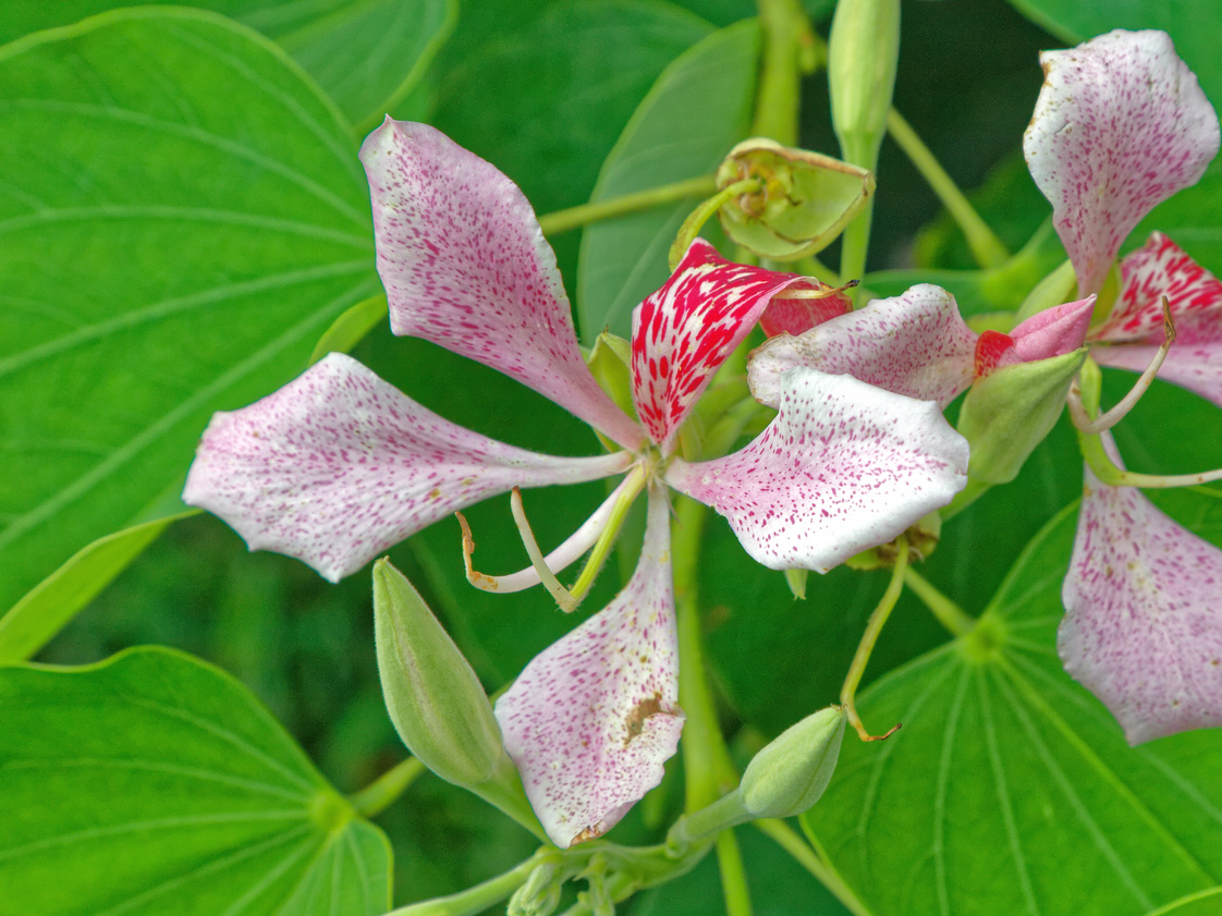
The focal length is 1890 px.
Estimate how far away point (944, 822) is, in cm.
22.8
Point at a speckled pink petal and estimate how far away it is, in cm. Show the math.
Pixel: (353, 467)
Edge pixels: (191, 471), (628, 463)
Apparent size = sqrt((628 - 191)^2 + (471 - 463)^2) = 437 px
Real size: about 4.2 cm
Distance from the camera = focal length * real size / apparent size = 1890 * 4.2 / 437 = 18.2 cm
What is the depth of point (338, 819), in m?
0.225
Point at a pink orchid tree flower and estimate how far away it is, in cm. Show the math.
Pixel: (432, 468)
Edge pixels: (310, 368), (893, 537)
Apparent size = sqrt((893 - 310)^2 + (537 - 368)^2) = 607 px
Real size: about 5.8 cm
Distance from the camera = focal length * real size / apparent size = 1890 * 5.8 / 607 = 18.1 cm
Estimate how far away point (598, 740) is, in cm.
18.5
